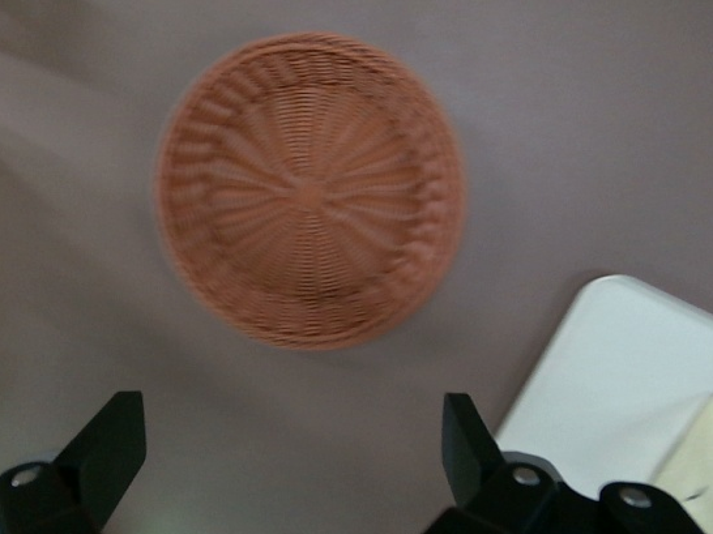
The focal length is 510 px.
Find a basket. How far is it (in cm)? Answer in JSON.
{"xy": [308, 189], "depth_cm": 50.9}
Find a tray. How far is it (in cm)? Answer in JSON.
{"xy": [613, 362], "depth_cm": 49.8}
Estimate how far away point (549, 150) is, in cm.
48.5
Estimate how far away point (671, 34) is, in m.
0.46
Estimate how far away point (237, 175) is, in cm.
51.9
